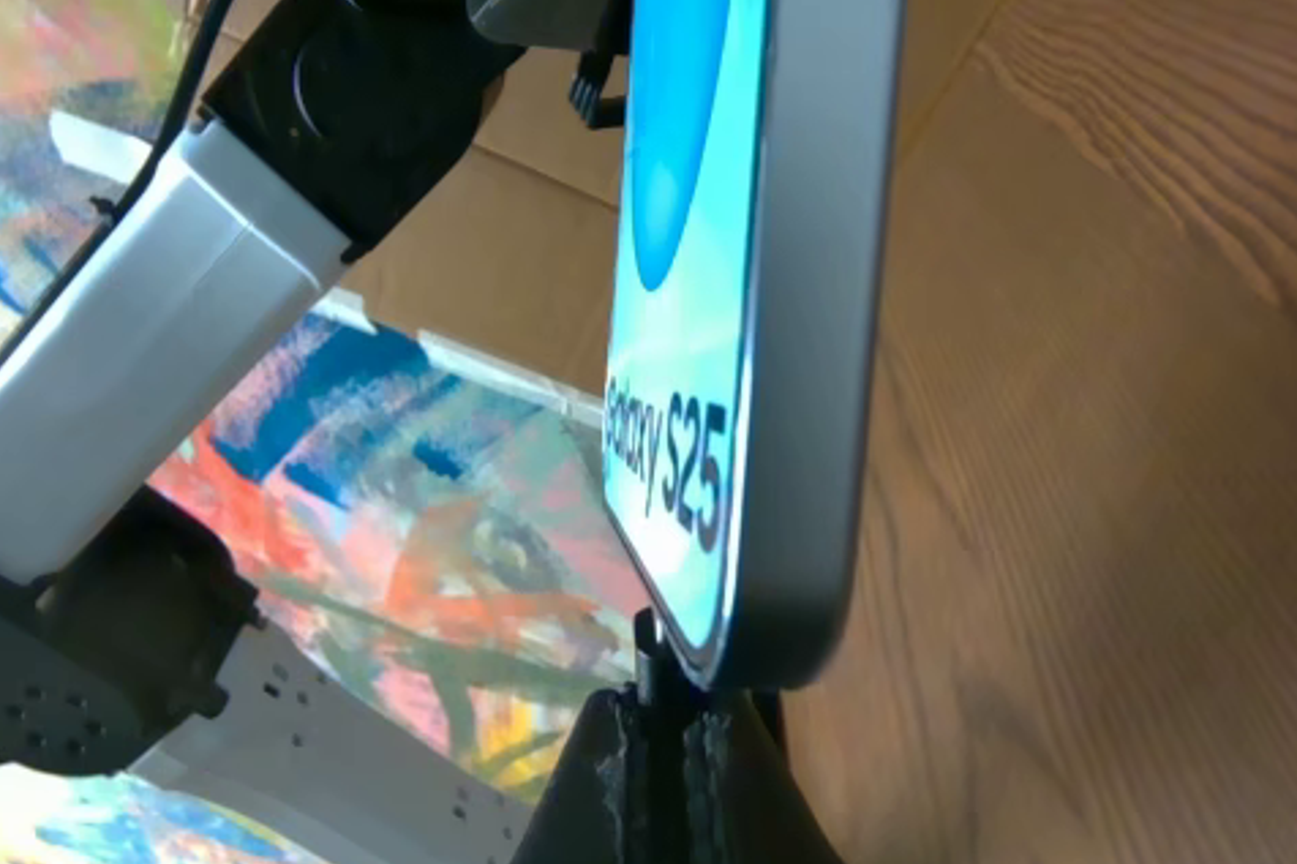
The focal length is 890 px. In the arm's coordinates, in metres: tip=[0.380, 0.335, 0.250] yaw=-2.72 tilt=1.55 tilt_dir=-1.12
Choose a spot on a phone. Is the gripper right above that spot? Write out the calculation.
Phone: pixel (764, 53)
Spot straight below the gripper: right of the picture
Error right in the picture: about 0.065 m, after correcting for the viewing angle (in raw pixels, the point is left of the landing spot)
Error up in the picture: about -0.021 m
Picture right, in the arm's axes = (cos(yaw), sin(yaw)) = (cos(-2.72), sin(-2.72)) = (-0.912, -0.409)
Picture up, in the arm's axes = (-sin(yaw), cos(yaw)) = (0.409, -0.912)
Move = error right * picture right + error up * picture up = 0.065 * (-0.912, -0.409) + (-0.021) * (0.409, -0.912) = (-0.068, -0.007) m
New position = tip + move = (0.380, 0.335) + (-0.068, -0.007) = (0.312, 0.328) m
Distance to move = sqrt((-0.068)^2 + (-0.007)^2) = 0.068 m
Lined up (within 0.02 m)? 0.068 >= 0.02, so no
